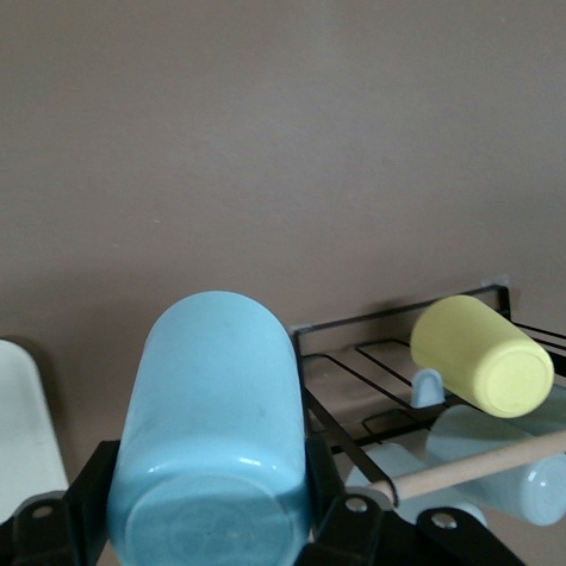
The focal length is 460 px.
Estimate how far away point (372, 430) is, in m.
0.47
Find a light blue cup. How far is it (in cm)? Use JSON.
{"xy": [209, 487], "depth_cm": 11.8}
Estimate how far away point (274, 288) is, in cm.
43.0
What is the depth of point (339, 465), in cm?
41.6
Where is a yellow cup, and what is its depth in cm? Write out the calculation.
Pixel: (486, 362)
Edge pixels: (456, 393), (509, 322)
Apparent span = √((509 - 456)² + (393 - 322)²) = 89 px
Actual span ≈ 6.2 cm
Distance = focal length × actual span / apparent span = 460 × 6.2 / 89 = 32.0 cm
